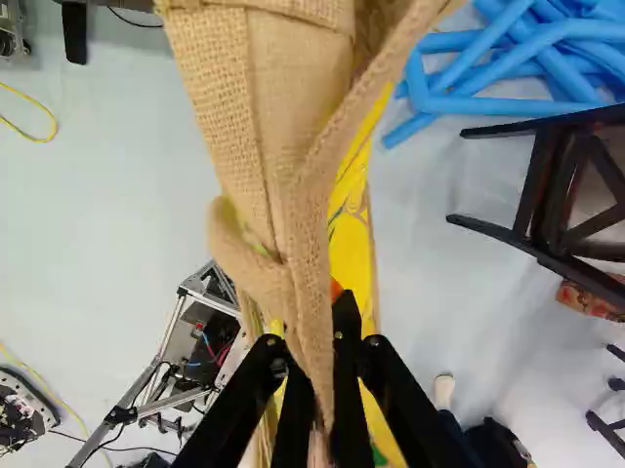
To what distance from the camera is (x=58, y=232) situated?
1.122 meters

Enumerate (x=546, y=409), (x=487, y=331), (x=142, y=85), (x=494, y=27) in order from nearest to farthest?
(x=494, y=27), (x=142, y=85), (x=487, y=331), (x=546, y=409)

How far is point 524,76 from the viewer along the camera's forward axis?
0.860m

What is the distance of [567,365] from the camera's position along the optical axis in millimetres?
1312

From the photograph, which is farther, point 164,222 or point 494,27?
point 164,222

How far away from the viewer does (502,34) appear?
71.1 centimetres

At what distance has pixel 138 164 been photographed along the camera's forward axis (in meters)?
1.018

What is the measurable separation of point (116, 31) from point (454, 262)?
1.727 metres

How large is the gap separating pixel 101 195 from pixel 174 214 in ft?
1.139

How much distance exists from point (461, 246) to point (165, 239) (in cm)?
141.7

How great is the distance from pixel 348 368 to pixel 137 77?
1313mm

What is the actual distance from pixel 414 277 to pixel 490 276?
1.226 ft

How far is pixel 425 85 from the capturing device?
0.758 m

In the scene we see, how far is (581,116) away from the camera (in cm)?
50.3

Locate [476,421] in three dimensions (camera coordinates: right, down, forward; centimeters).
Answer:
(98.6, 113.8, 145.8)

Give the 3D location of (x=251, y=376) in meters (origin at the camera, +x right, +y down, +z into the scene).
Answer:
(-0.032, 0.061, 0.105)

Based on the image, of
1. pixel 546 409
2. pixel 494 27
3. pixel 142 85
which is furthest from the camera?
pixel 546 409

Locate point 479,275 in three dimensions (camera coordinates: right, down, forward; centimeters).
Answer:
(77.7, 15.8, 114.5)

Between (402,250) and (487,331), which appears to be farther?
(487,331)

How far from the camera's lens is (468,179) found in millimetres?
1004

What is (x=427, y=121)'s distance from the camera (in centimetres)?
85.8

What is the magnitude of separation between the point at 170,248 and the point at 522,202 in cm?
141.3
